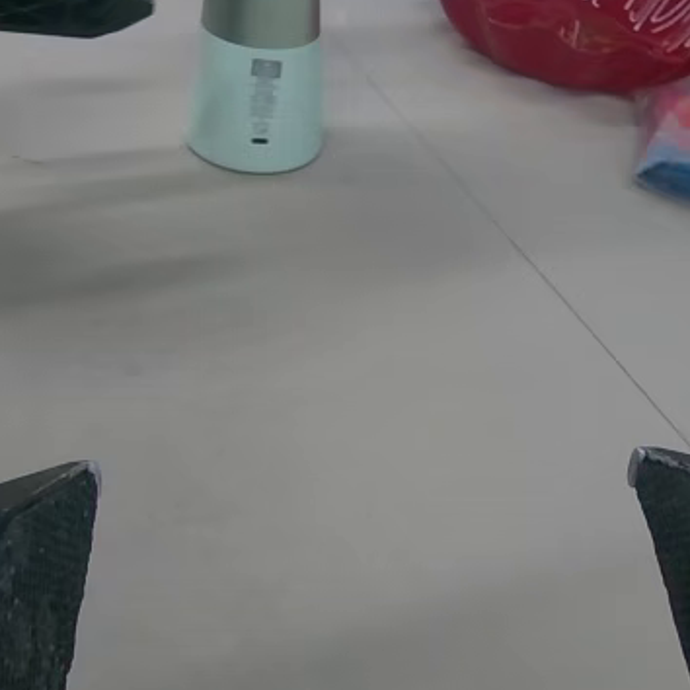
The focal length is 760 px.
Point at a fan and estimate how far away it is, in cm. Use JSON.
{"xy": [254, 55], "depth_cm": 38.8}
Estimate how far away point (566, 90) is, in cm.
55.7
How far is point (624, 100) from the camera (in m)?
0.558
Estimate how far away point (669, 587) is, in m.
0.094
